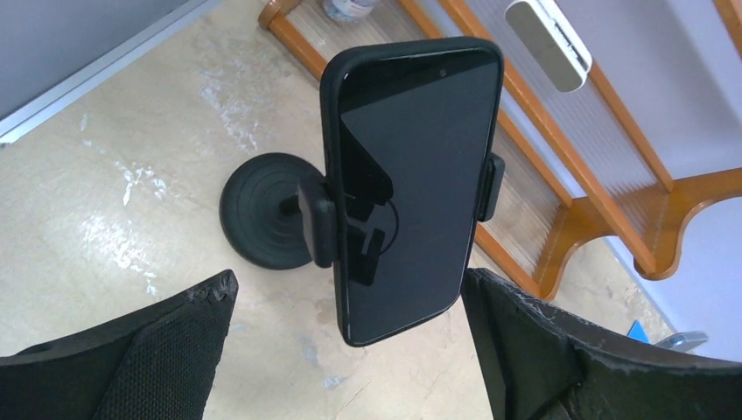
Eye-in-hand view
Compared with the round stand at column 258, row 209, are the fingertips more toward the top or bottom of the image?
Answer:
The fingertips are closer to the bottom edge than the round stand at column 258, row 209.
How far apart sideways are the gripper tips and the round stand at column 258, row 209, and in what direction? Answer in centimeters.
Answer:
9.8 cm to the left, roughly.
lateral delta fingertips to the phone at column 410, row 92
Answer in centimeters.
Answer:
Close to 2.0 cm to the right.
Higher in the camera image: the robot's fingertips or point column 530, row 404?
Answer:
In the camera image, the robot's fingertips appear higher than point column 530, row 404.
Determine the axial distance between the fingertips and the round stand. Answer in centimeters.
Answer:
Still 14.9 cm.
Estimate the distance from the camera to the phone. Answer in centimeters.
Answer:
Close to 13.2 cm.
